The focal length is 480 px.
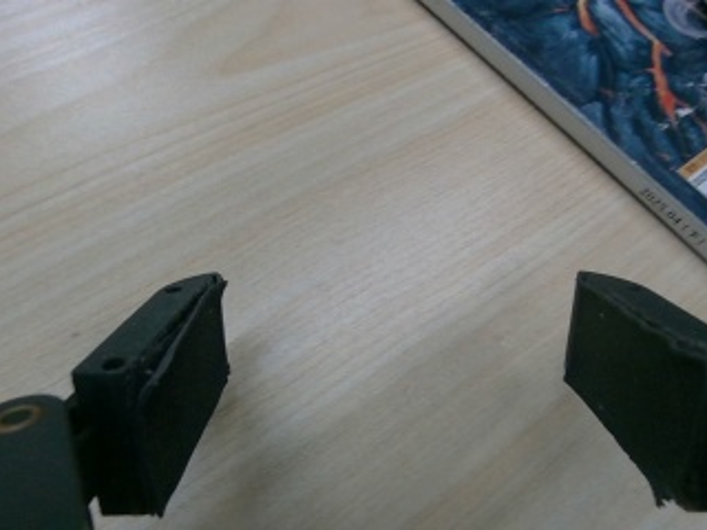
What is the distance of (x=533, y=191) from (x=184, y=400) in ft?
0.359

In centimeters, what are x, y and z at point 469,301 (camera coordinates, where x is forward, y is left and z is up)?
(12.2, -3.0, -0.9)

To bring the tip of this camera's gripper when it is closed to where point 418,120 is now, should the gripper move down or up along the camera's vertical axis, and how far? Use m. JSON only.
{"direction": "up", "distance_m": 0.052}

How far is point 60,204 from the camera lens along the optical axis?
0.415 feet

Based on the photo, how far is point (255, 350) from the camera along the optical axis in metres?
0.113

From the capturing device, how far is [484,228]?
13.2 centimetres

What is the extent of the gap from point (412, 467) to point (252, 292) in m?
0.055

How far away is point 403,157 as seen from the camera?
140 mm

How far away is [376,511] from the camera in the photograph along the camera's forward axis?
10.0 centimetres

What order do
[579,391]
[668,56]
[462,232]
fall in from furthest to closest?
[668,56], [462,232], [579,391]

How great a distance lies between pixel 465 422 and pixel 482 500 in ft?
0.053

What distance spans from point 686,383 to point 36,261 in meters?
0.137

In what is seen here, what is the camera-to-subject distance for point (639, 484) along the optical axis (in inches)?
4.13

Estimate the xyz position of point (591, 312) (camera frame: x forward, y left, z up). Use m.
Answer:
(0.086, -0.043, -0.009)

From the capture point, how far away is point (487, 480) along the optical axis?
0.104 m

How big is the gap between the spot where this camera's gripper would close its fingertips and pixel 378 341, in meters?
0.012

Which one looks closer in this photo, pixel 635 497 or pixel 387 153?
pixel 635 497

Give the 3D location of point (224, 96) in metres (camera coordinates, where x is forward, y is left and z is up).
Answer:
(0.146, 0.039, 0.051)

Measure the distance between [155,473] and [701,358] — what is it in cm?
7.5

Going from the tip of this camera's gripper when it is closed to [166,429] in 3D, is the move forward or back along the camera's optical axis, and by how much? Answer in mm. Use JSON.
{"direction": "back", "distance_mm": 45}

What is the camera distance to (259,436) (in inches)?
4.14

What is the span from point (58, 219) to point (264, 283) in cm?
5.7

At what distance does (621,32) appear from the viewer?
0.517 ft

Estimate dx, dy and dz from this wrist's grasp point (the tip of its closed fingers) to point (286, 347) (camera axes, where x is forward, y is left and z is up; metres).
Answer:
(0.001, 0.027, -0.012)

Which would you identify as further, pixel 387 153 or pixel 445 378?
pixel 387 153

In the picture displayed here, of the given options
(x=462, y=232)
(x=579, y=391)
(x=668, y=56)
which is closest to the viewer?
(x=579, y=391)

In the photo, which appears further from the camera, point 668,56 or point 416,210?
point 668,56
